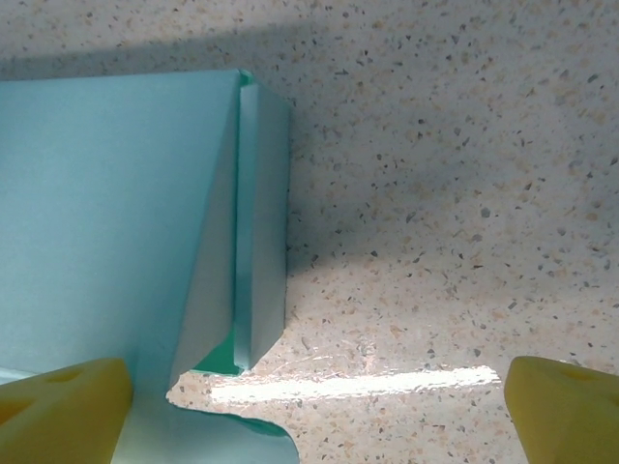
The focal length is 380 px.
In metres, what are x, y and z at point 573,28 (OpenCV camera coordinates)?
(0.094, -0.074, 0.134)

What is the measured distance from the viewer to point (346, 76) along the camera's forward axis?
0.155 metres

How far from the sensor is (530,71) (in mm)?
139

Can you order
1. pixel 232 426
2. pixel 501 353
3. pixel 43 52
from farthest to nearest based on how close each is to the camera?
1. pixel 43 52
2. pixel 501 353
3. pixel 232 426

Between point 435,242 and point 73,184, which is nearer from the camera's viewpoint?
point 73,184

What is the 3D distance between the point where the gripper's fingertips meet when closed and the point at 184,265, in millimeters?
47

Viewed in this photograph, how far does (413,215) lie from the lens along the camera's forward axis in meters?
0.155

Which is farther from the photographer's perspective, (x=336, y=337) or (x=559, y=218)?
(x=336, y=337)

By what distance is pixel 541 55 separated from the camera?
0.138 metres

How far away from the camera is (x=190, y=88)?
12.8 centimetres

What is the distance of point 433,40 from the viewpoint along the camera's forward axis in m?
0.146

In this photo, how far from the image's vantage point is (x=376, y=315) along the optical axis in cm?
16.4

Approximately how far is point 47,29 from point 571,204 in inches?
9.87

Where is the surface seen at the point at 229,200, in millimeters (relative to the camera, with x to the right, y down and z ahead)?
(-26, -11, 123)

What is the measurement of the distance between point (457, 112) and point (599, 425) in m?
0.115

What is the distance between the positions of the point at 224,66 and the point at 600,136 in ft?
0.498

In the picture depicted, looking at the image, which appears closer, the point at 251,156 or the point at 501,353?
the point at 251,156

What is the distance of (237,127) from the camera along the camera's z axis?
0.411ft

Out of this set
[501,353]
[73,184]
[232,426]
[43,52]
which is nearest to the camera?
[232,426]

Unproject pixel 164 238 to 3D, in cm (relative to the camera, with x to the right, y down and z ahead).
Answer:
(-4.2, 0.1, 10.9)

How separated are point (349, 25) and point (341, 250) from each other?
93mm

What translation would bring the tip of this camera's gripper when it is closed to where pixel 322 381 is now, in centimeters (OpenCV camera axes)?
(0.4, 3.2, 8.0)

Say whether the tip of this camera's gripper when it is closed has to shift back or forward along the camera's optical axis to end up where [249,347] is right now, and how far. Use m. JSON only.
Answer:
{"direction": "forward", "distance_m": 0.040}

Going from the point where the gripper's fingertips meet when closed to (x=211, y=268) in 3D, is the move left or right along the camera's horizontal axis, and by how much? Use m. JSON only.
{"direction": "left", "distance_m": 0.031}

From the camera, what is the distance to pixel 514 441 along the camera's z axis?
15.5 cm

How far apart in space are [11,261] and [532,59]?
0.627 feet

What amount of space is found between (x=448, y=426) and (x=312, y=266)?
9.0cm
